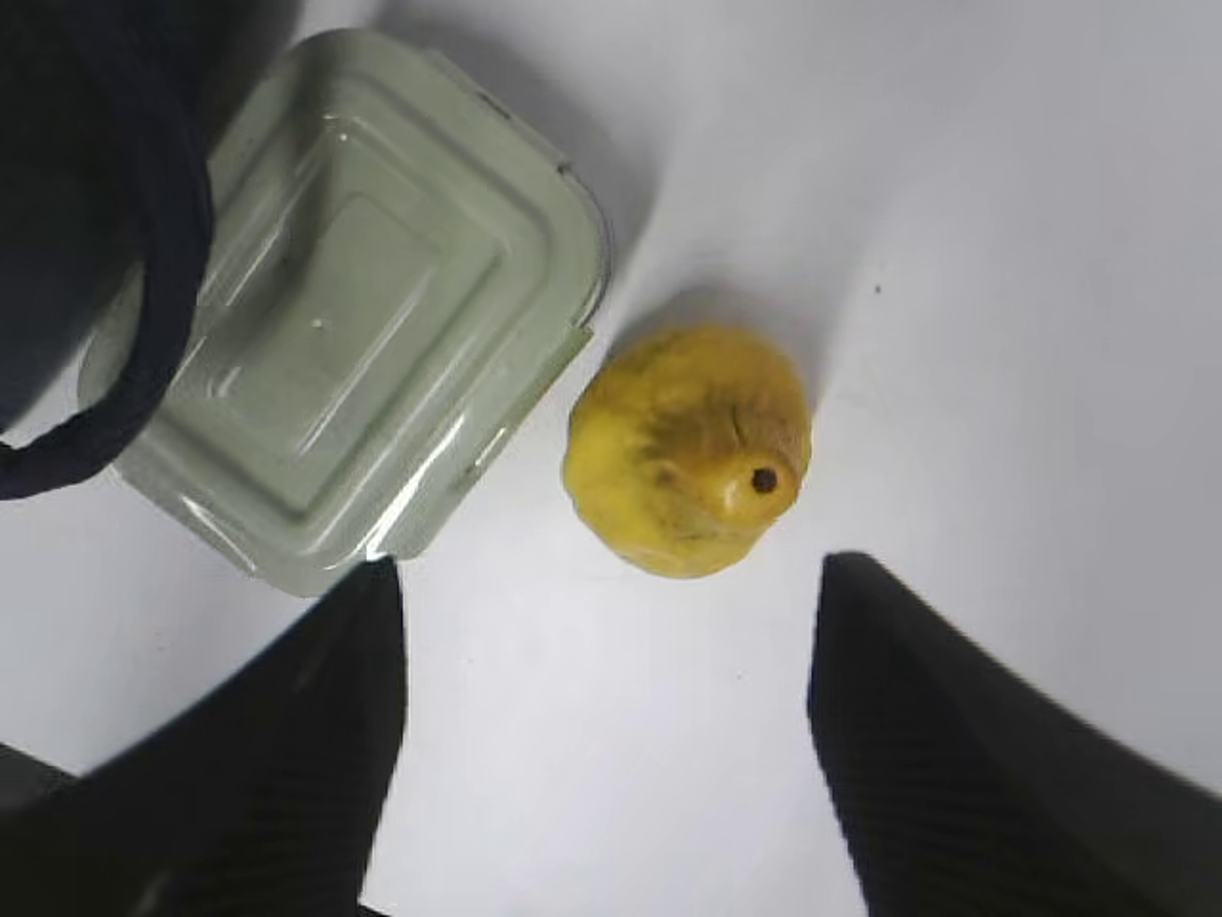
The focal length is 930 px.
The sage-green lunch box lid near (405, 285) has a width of 9.5 cm.
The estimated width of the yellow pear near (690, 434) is 7.7 cm.
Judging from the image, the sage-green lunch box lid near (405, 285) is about 14.6 cm long.
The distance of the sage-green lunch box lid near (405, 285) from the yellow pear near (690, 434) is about 8.6 cm.
